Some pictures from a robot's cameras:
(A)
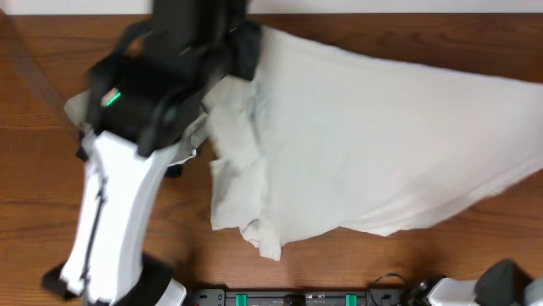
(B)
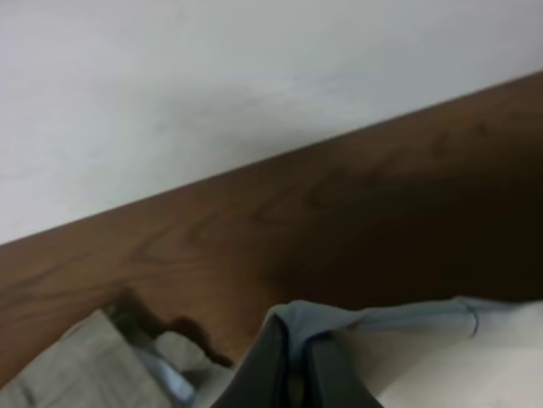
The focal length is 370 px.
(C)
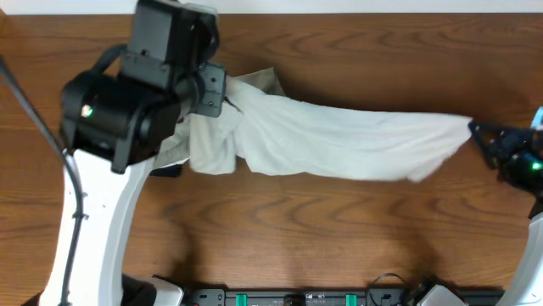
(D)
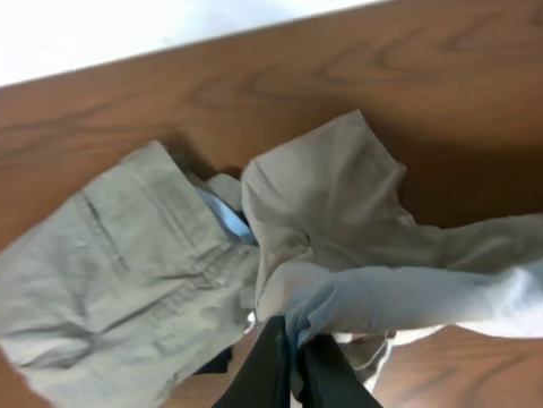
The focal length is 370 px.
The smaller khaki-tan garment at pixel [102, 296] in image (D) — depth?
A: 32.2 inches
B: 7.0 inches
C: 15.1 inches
C: 15.1 inches
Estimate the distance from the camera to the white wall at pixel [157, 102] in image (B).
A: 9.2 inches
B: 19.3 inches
B: 19.3 inches
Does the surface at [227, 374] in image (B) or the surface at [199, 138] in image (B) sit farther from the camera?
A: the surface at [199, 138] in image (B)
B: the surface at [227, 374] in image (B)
A: the surface at [199, 138] in image (B)
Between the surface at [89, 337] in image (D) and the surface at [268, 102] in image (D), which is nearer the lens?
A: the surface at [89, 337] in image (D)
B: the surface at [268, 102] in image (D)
A: the surface at [89, 337] in image (D)
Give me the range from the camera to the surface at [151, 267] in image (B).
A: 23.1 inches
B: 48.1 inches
A: 23.1 inches
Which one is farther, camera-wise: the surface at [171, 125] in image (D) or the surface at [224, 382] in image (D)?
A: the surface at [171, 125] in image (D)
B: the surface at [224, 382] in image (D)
A: the surface at [171, 125] in image (D)
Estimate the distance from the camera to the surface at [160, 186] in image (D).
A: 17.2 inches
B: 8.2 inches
A: 17.2 inches
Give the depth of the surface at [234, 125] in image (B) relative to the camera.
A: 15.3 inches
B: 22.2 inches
B: 22.2 inches
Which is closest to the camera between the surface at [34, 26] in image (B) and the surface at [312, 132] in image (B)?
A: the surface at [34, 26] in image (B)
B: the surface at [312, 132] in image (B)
A: the surface at [34, 26] in image (B)
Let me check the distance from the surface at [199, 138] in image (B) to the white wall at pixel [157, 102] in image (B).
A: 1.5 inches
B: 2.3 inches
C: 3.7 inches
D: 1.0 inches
C: 3.7 inches
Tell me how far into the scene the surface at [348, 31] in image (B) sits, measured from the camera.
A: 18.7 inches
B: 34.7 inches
A: 18.7 inches
